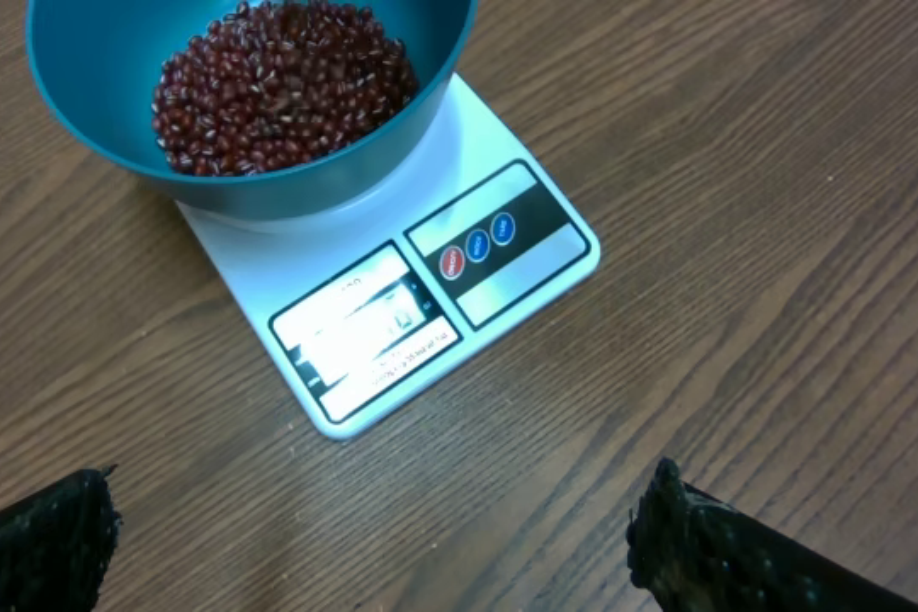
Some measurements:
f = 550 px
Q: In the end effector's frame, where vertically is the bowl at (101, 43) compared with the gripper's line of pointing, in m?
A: I'd say 0.071 m up.
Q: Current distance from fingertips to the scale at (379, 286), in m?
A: 0.159 m from the fingertips.
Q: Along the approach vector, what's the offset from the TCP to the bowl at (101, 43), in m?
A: 0.189 m more.
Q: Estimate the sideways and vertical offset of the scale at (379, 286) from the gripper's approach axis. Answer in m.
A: Shift 0.002 m left and 0.029 m down.
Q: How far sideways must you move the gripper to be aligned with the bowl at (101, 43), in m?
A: Best guess: 0.121 m left.
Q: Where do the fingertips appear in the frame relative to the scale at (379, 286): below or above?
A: The fingertips appear below the scale at (379, 286) in the frame.
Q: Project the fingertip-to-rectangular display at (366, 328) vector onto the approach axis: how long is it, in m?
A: Estimated 0.144 m.
